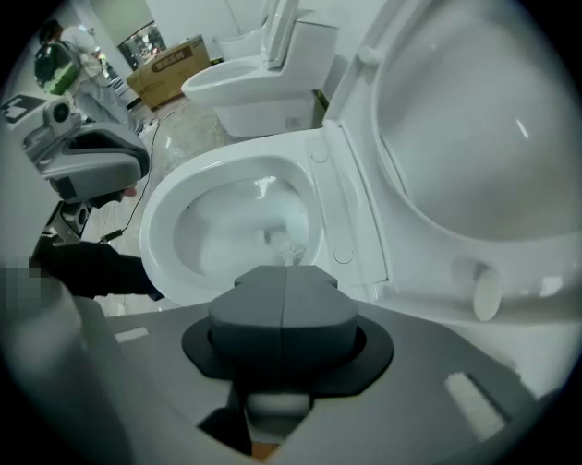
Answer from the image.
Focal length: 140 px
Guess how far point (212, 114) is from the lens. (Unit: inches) Estimated at 31.9 in.
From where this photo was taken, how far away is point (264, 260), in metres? 0.472 m from the camera.
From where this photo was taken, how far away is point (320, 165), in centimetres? Estimated at 24.8 cm.
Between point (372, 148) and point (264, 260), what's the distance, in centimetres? 43.1 cm
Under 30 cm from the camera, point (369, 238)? yes
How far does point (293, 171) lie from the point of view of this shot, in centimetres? The depth is 28.5 cm.
